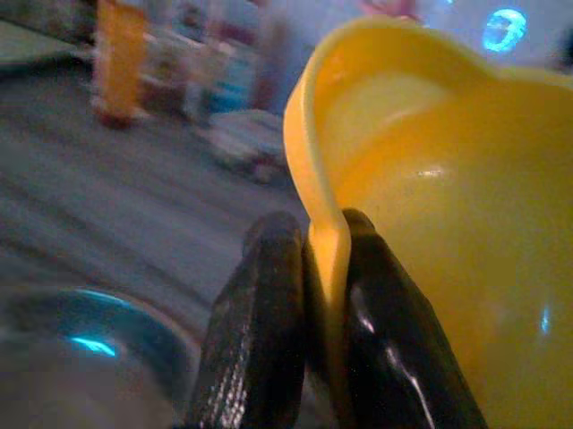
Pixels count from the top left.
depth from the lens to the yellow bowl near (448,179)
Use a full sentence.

The camera is separated from the yellow bowl near (448,179) by 13.1 cm.

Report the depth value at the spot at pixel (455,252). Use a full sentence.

The estimated depth of the spot at pixel (455,252) from the camera is 12.9 cm.

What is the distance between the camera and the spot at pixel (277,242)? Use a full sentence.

The distance from the camera to the spot at pixel (277,242) is 6.9 cm.

